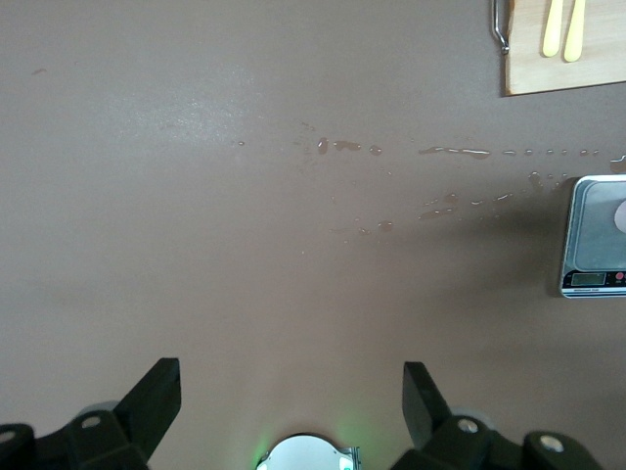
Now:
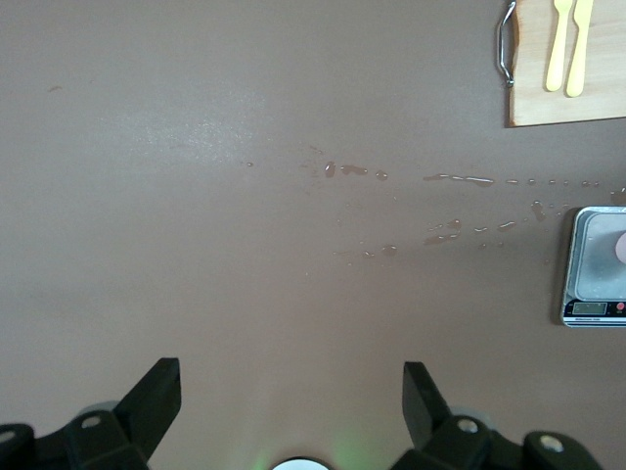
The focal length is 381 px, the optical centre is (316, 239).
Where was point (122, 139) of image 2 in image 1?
[111, 121]
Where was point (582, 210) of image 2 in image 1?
[580, 179]
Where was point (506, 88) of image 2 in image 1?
[501, 55]
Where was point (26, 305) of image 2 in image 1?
[25, 292]
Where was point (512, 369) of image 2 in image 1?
[511, 342]
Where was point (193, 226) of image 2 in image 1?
[187, 208]
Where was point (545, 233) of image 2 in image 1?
[543, 204]
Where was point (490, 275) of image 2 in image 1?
[488, 249]
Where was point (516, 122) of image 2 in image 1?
[512, 91]
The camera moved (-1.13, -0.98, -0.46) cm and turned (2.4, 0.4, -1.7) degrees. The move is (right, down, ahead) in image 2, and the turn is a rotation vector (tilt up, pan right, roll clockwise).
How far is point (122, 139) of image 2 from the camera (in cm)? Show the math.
Same point in image 1: (111, 121)
Lens distortion: small
With the camera's turn undone = (111, 121) rotated by (-2.4, -0.4, 1.7) degrees = (113, 132)
Parallax in x = 113 - 122 = -9 px, too small to triangulate
Estimated depth: about 59.1 cm
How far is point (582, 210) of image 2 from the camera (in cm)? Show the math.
Same point in image 1: (580, 179)
Lens distortion: small
With the camera's turn undone = (580, 179) rotated by (-2.4, -0.4, 1.7) degrees = (576, 203)
Parallax in y = 203 - 210 = -7 px, too small to triangulate
Estimated depth: about 59.0 cm
